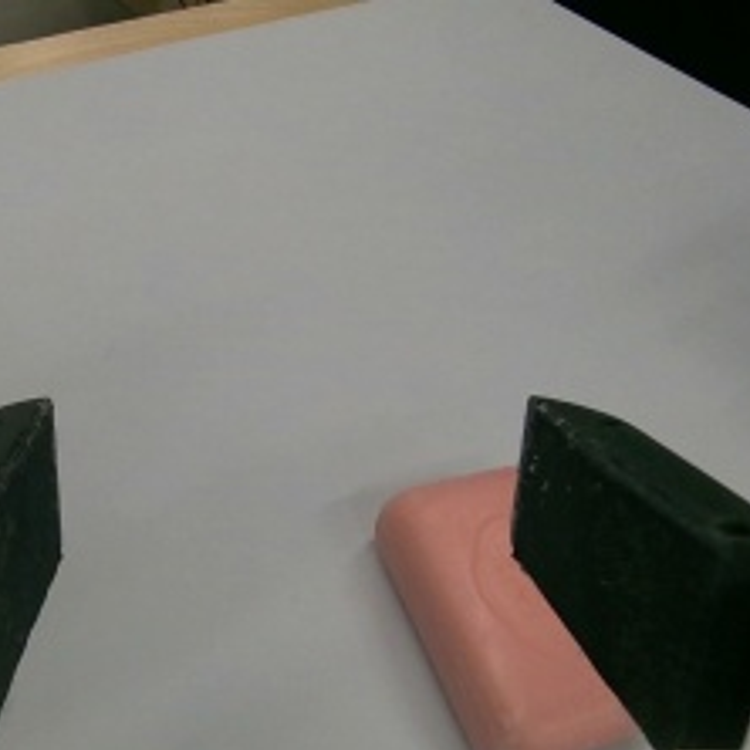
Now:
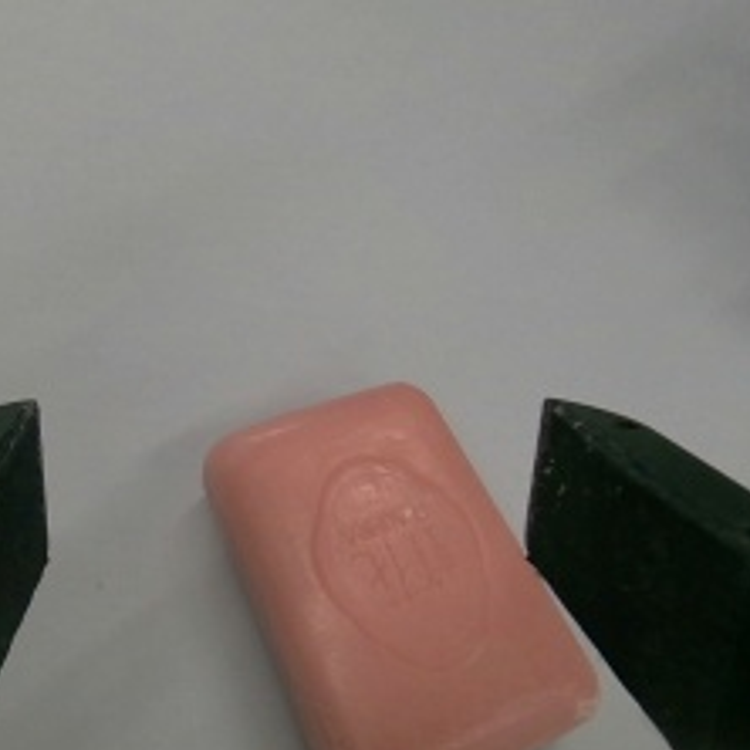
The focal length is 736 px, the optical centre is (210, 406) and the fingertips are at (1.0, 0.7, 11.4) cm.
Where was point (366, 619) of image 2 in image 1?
[515, 624]
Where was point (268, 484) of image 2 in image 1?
[436, 526]
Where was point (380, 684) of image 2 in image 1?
[527, 669]
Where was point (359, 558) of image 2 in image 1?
[507, 581]
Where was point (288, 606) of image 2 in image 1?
[454, 611]
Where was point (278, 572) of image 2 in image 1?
[447, 588]
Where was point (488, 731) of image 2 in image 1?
[607, 709]
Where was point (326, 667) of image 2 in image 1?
[487, 654]
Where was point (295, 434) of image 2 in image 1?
[457, 492]
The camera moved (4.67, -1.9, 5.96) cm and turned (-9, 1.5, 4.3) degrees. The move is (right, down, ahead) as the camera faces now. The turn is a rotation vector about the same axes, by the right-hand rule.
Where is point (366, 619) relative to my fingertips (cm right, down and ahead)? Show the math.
Same point in image 1: (515, 624)
Lens distortion: small
Without the rotation = (515, 624) rotated by (9, -1.5, -4.3) degrees = (494, 480)
Disparity in y = 480 - 619 = -139 px
Pixels from centre = 480 - 406 = 74 px
Depth = (focal length * move down - pixels from centre * move ahead) / disparity = (736 * (-1.9) - 74 * 5.96) / (-139) = (-1398.4 - 441.04) / (-139) = -1839.44 / (-139) = 13.2 cm
Right of the camera = (x - centre x) * depth / focal length = (366 - 210) * 13.2 / 736 = 2.8 cm
Down from the camera = (y - centre y) * depth / focal length = (619 - 406) * 13.2 / 736 = 3.8 cm
Offset = (right, down, depth) - fingertips = (2.8, 3.8, 13.2) - (1.0, 0.7, 11.4) = (1.8, 3.1, 1.8) cm
Between the fingers? no
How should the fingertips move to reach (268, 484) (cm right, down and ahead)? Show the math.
Same point in image 1: (436, 526)
Lens distortion: small
Without the rotation = (436, 526) rotated by (9, -1.5, -4.3) degrees = (417, 393)
Disparity in x = 417 - 268 = 149 px
Pixels from centre = 417 - 210 = 207 px
Depth = (focal length * move right - pixels from centre * move ahead) / disparity = (736 * 4.67 - 207 * 5.96) / 149 = (3437.12 - 1233.72) / 149 = 2203.4 / 149 = 14.8 cm
Right of the camera = (x - centre x) * depth / focal length = (268 - 210) * 14.8 / 736 = 1.2 cm
Down from the camera = (y - centre y) * depth / focal length = (484 - 406) * 14.8 / 736 = 1.6 cm
Offset = (right, down, depth) - fingertips = (1.2, 1.6, 14.8) - (1.0, 0.7, 11.4) = (0.2, 0.9, 3.4) cm
Between the fingers? no
